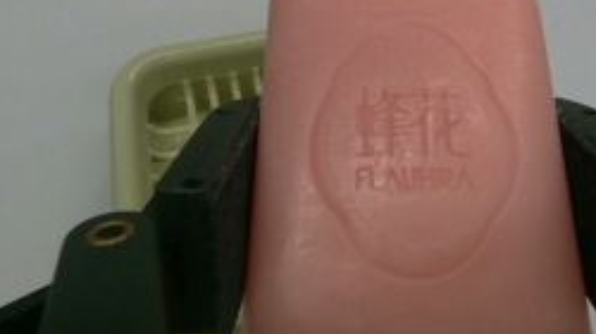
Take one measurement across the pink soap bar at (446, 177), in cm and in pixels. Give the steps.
Physical size ~ 4.6 cm
Endpoints: (256, 177), (563, 177)
Size in pixels = 563 - 256 = 307 px
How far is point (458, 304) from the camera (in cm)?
6.8
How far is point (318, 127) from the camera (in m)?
0.077
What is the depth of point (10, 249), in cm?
17.8
